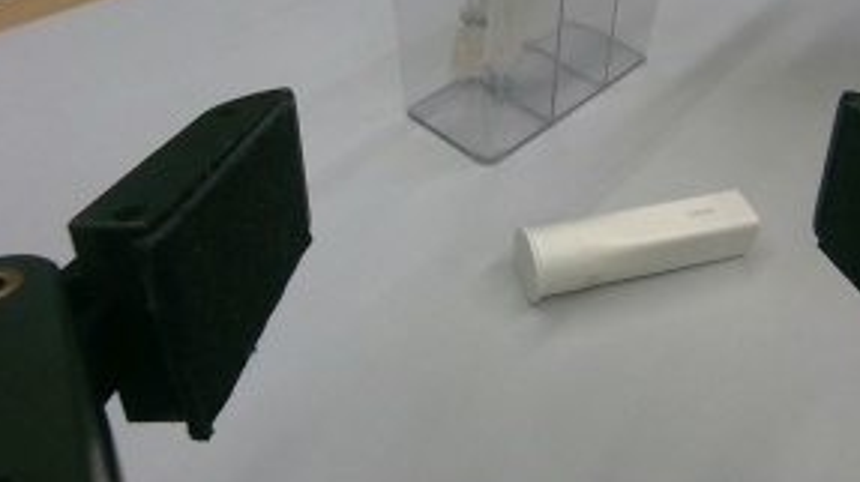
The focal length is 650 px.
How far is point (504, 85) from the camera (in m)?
0.270
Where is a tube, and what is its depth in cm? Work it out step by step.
Position in the image: (636, 243)
Edge pixels: (631, 211), (643, 276)
Size in the image = sqrt((643 - 631)**2 + (276 - 211)**2) = 66 px
True size ~ 2.4 cm
Distance from the camera = focal length * true size / size in the image = 650 * 2.4 / 66 = 23.6 cm
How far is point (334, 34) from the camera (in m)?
0.372
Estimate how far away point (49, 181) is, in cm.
27.8
